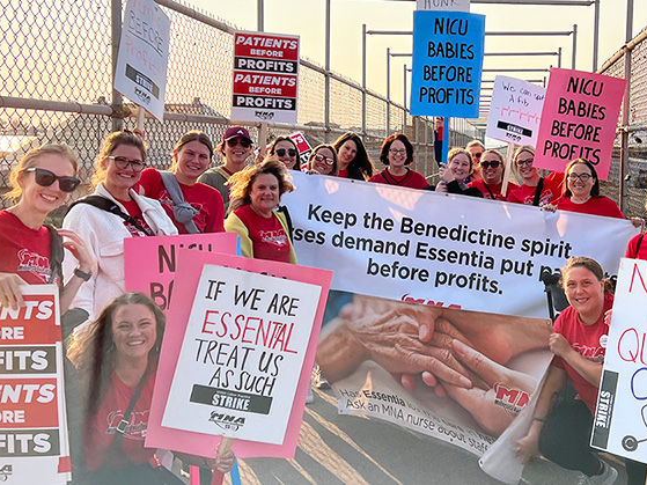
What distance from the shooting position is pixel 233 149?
552 cm

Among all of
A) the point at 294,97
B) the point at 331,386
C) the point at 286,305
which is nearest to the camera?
the point at 286,305

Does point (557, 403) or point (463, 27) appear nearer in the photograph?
point (557, 403)

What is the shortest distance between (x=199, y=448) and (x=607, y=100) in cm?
448

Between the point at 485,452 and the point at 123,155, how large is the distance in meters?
2.52

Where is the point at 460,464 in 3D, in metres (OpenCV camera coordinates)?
(0.81, 1.32, 4.41)

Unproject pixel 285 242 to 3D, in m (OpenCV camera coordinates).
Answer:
(-0.23, 0.00, 4.57)

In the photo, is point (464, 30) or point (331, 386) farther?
point (464, 30)

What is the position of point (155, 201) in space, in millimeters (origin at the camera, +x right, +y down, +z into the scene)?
(-856, -207, 3916)

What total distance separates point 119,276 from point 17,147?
37.1 inches

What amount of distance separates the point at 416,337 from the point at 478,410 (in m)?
0.57

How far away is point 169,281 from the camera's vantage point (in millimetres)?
3460

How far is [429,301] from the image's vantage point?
4552 mm

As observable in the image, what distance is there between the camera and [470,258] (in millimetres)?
4566

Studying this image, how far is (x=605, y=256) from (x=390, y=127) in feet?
57.8

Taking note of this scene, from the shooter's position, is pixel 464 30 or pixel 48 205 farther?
pixel 464 30

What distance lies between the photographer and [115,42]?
14.9 feet

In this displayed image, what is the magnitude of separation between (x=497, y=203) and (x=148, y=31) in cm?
237

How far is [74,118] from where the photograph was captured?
15.0ft

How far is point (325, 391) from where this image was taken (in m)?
5.86

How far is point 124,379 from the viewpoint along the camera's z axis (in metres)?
3.21

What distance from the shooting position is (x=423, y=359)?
14.7 feet

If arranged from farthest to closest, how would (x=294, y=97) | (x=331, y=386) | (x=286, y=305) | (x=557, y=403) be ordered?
(x=294, y=97) > (x=331, y=386) > (x=557, y=403) > (x=286, y=305)
